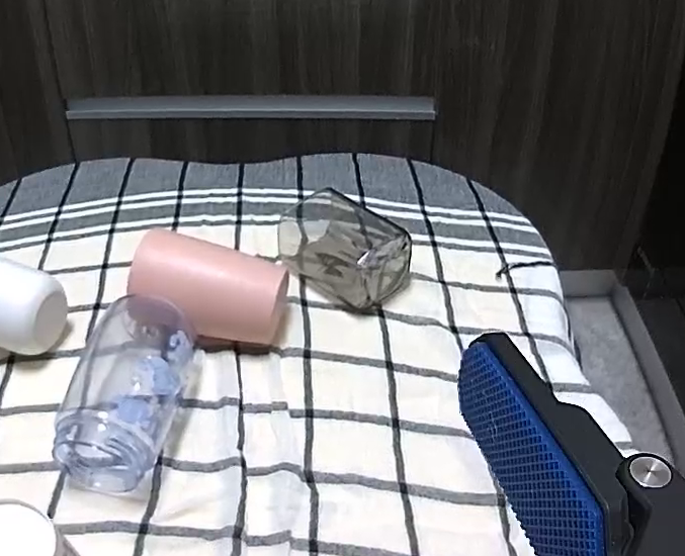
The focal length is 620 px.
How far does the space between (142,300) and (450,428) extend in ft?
0.729

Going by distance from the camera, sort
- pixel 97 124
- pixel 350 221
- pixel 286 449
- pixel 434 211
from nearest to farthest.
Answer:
pixel 286 449 → pixel 350 221 → pixel 434 211 → pixel 97 124

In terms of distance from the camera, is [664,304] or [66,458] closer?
[66,458]

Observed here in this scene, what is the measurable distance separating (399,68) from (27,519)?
2.636ft

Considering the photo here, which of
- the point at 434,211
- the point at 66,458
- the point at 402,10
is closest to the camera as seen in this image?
the point at 66,458

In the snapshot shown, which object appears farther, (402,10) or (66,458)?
(402,10)

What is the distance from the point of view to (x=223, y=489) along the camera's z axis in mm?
364

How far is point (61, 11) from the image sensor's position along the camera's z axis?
31.46 inches

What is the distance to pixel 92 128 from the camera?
928 mm

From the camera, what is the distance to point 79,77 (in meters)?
0.874

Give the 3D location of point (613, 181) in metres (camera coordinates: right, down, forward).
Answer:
(0.482, -0.149, 1.018)

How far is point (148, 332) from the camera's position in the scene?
0.377 m

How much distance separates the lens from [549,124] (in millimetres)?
950

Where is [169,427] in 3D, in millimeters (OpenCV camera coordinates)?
(-102, 94, 367)

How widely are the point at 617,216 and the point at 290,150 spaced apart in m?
0.608

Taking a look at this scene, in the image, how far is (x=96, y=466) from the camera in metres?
0.336

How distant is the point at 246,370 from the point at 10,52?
73.0cm

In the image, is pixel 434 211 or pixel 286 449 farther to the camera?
pixel 434 211

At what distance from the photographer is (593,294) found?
119.3 cm

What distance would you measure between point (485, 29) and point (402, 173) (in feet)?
1.136

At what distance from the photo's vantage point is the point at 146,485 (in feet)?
1.184

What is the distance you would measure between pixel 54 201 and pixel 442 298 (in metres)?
0.399

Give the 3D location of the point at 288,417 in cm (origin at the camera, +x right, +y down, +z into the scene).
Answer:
(-3.3, 9.4, 41.2)
